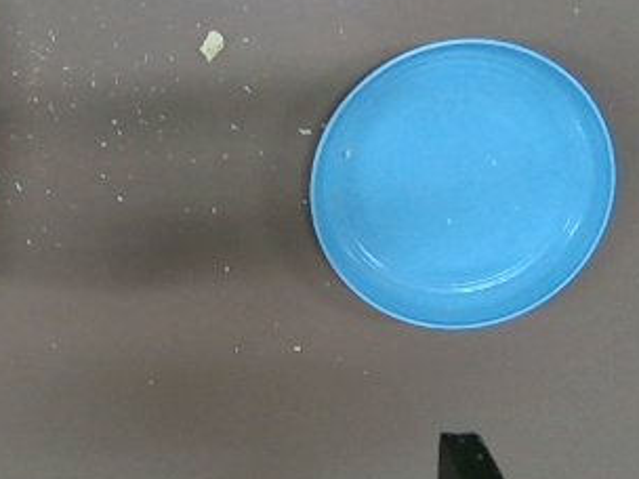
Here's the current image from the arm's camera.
will need to grip the blue plate, how wide is it
(Unit: inches) Digits only. Answer: 7.8
How far back from the lens is the blue plate, in inches? Digits only. Answer: 21.5
